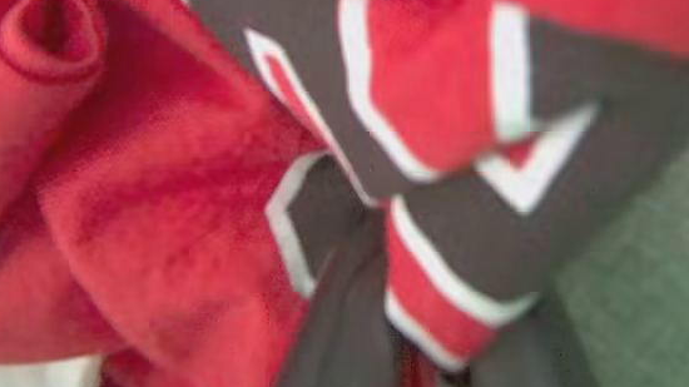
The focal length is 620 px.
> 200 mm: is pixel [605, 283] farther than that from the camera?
no
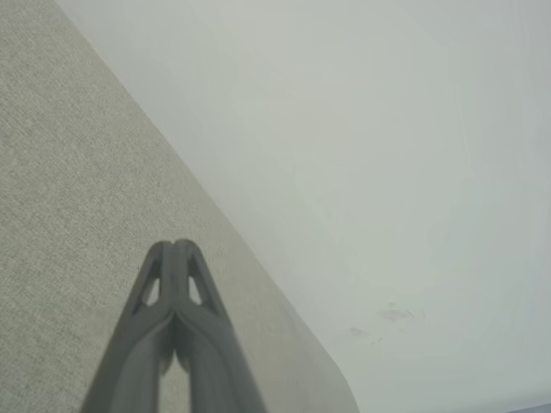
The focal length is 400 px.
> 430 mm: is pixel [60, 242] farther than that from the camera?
no
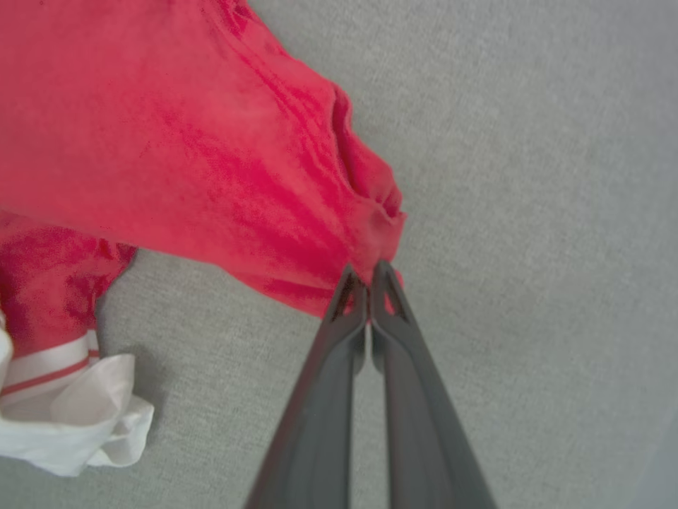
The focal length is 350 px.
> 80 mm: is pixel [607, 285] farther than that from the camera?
yes
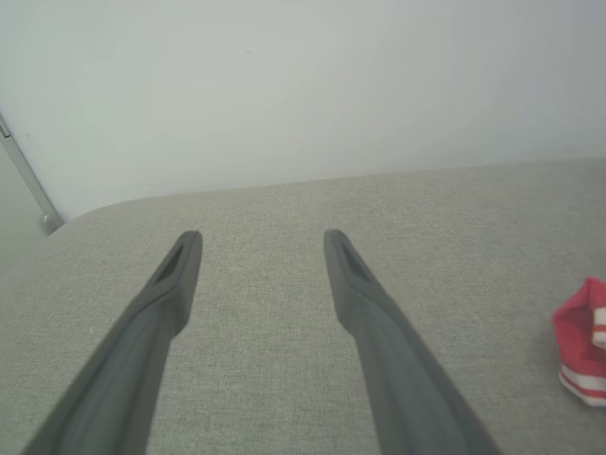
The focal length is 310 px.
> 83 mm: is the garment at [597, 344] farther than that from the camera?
yes
